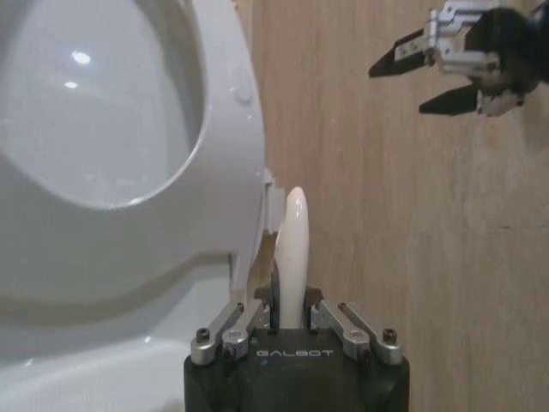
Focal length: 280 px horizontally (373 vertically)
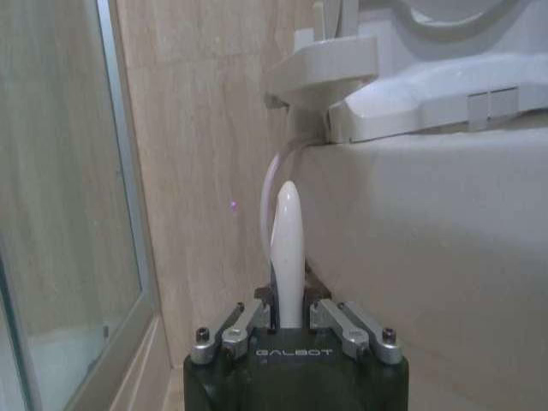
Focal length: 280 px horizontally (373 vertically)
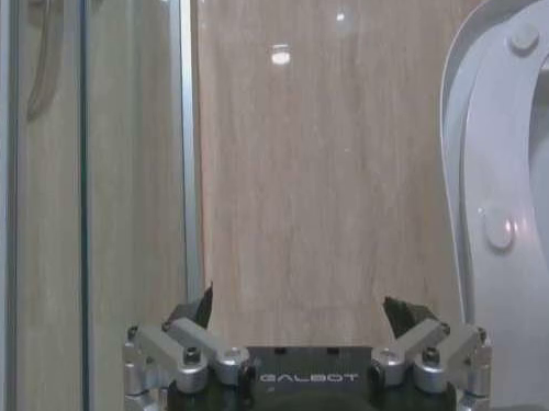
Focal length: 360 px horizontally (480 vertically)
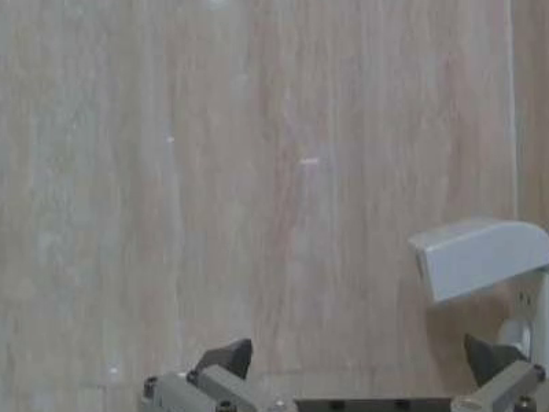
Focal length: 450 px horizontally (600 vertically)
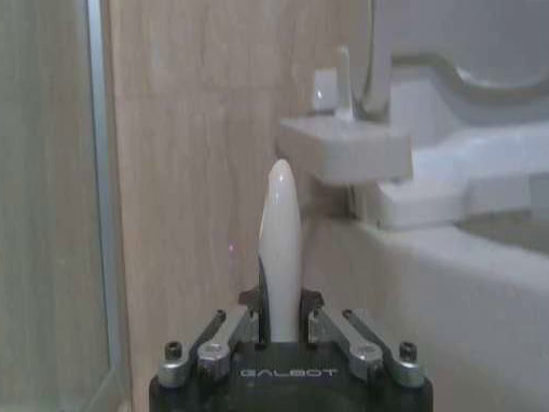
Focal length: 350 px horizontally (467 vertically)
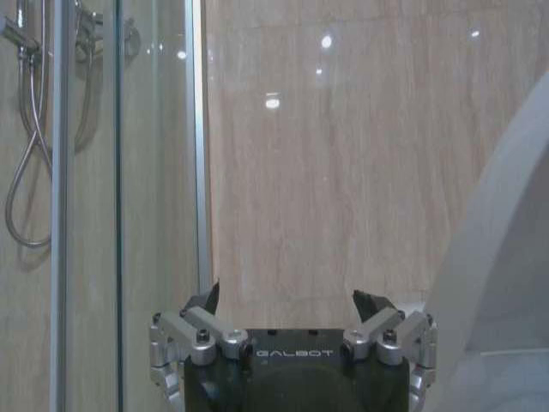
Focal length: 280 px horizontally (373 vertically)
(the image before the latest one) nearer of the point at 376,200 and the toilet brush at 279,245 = the toilet brush at 279,245
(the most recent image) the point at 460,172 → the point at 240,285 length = 65.1 cm
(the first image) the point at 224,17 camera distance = 30.8 cm
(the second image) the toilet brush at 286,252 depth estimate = 17.5 cm
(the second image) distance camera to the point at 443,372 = 23.3 cm
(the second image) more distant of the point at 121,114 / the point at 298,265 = the point at 121,114
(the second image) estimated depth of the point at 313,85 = 22.7 cm
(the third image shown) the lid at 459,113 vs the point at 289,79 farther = the point at 289,79
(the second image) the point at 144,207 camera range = 65.8 cm
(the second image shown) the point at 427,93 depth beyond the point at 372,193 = 7.9 cm
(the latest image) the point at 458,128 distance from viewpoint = 77.4 cm
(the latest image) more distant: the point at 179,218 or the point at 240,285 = the point at 240,285
